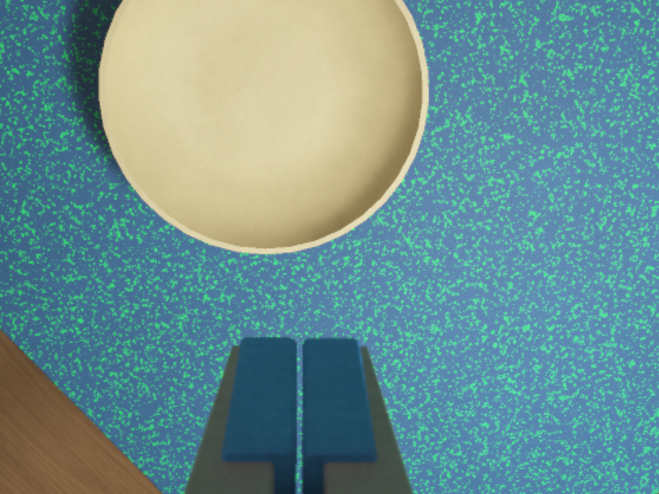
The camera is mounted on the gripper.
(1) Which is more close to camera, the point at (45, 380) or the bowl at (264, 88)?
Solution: The bowl at (264, 88), I think.
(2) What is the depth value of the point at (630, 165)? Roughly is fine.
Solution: Roughly 16 inches from the viewpoint.
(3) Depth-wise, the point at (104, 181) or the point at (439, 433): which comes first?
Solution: It looks like the point at (104, 181) is nearer.
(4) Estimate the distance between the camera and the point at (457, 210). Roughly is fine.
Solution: Looks like 16 inches.
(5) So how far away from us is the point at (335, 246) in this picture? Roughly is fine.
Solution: The camera is 16 inches from the point at (335, 246).
